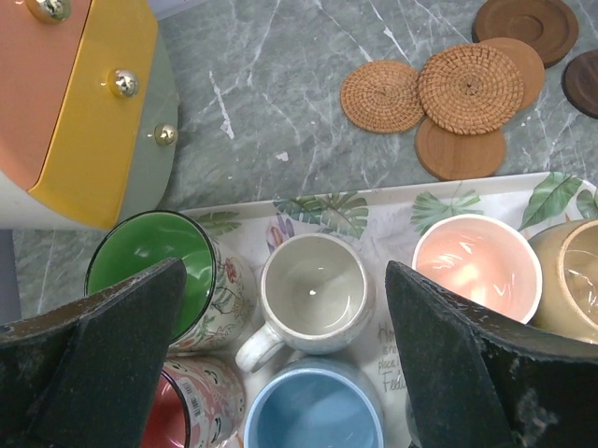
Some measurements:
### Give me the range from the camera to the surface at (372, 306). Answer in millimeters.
approx. 275 millimeters

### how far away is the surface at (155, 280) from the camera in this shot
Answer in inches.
approx. 4.8 inches

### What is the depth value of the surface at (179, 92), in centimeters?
approx. 45.2 centimeters

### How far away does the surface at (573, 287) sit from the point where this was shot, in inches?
approx. 12.5 inches

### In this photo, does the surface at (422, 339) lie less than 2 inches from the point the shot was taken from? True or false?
false

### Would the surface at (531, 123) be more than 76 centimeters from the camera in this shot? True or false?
false

